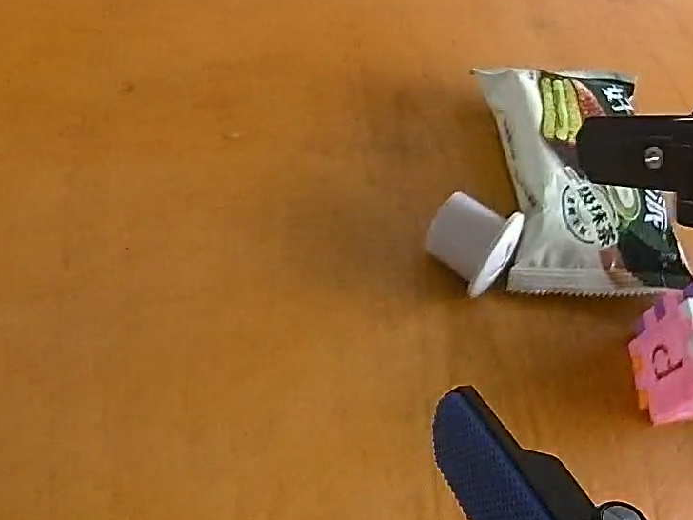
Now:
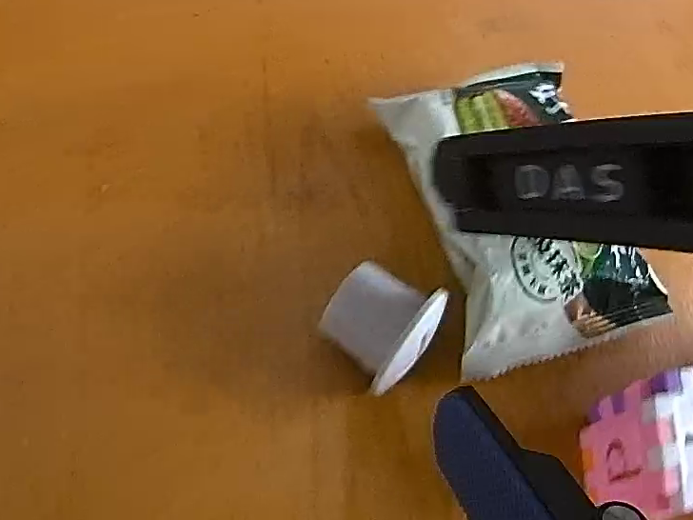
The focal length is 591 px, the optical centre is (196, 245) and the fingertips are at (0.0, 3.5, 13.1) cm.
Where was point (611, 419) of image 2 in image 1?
[654, 326]
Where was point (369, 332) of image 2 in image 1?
[464, 246]
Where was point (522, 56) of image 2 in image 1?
[563, 53]
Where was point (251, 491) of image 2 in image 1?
[374, 375]
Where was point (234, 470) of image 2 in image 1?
[360, 358]
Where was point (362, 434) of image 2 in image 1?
[460, 331]
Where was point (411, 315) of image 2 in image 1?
[495, 234]
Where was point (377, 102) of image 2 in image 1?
[477, 71]
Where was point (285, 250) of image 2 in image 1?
[388, 186]
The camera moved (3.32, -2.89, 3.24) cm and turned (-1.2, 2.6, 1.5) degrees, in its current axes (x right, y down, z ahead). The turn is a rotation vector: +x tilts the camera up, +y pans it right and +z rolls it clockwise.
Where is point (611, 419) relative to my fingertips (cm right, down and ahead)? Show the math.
Same point in image 1: (654, 326)
Lens distortion: too large to triangulate
Depth by eye ≈ 12.8 cm
Right of the camera ≈ 11.4 cm
Down from the camera ≈ 4.8 cm
Offset = (right, down, depth) - fingertips = (11.4, 4.8, 12.8) - (0.0, 3.5, 13.1) = (11.4, 1.3, -0.3) cm
Would the fingertips close on that exact spot? no
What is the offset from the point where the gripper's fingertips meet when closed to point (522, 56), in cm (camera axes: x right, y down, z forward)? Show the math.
Same point in image 1: (563, 53)
Lens distortion: too large to triangulate
Depth by eye ≈ 22.3 cm
Right of the camera ≈ 14.4 cm
Down from the camera ≈ -8.4 cm
Offset = (right, down, depth) - fingertips = (14.4, -8.4, 22.3) - (0.0, 3.5, 13.1) = (14.4, -11.9, 9.2) cm
Would the fingertips close on that exact spot? no
